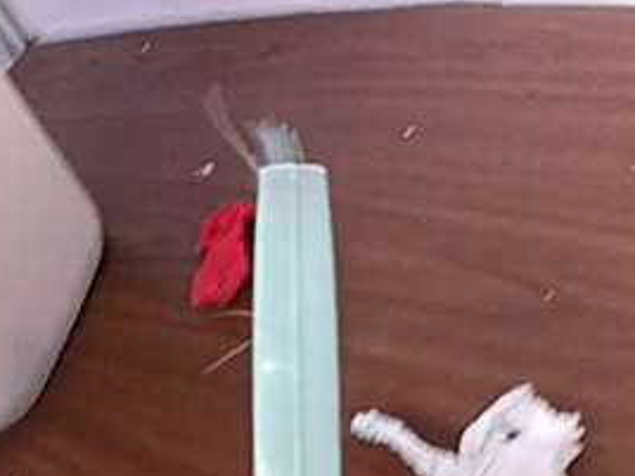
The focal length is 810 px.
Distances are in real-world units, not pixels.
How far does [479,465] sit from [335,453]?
0.229 m

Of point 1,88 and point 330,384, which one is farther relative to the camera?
point 1,88

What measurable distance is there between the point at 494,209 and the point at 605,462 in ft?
0.512

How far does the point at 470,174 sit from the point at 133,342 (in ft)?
0.696

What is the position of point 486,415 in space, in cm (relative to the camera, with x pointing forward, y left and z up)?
(31.4, -6.9, -7.1)

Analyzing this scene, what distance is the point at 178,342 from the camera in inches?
17.19

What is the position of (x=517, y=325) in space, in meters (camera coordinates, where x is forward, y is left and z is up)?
(0.364, -0.093, -0.040)

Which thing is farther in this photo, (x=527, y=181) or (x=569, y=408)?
(x=527, y=181)

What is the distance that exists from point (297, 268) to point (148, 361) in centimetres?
35.2

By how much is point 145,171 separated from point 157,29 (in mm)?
210

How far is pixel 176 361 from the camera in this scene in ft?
1.407

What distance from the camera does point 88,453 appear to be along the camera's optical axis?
40.8 centimetres

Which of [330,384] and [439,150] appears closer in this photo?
[330,384]

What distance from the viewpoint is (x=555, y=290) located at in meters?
0.369

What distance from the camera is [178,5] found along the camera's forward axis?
709 mm

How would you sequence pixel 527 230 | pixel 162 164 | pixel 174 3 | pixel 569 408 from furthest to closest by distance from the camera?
1. pixel 174 3
2. pixel 162 164
3. pixel 527 230
4. pixel 569 408

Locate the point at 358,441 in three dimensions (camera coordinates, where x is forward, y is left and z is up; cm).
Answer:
(35.4, -1.9, -9.1)

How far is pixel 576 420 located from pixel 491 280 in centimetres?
9.4

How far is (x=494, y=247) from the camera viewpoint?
1.312 ft

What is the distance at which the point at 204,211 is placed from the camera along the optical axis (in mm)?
504

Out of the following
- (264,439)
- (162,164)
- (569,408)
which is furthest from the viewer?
(162,164)

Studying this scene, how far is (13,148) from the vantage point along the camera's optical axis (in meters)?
0.419

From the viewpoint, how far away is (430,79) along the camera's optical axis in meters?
0.510
